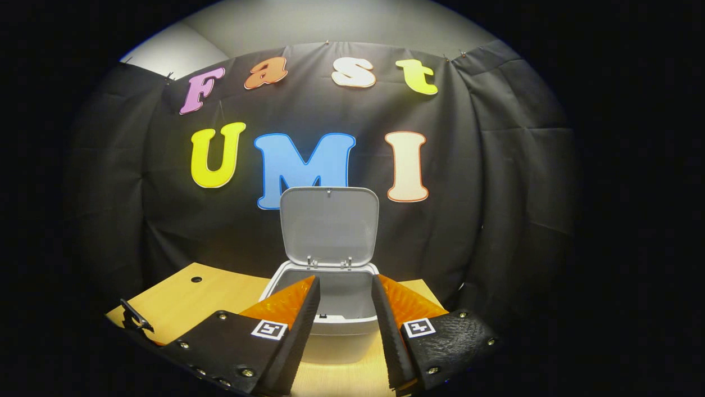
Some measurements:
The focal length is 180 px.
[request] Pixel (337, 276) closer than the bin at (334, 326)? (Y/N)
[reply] N
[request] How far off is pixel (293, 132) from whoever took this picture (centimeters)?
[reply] 57.4
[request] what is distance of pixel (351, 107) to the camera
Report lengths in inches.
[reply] 23.8
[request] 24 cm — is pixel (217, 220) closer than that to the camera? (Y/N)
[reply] N
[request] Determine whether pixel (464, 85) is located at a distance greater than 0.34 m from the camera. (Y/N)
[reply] Y
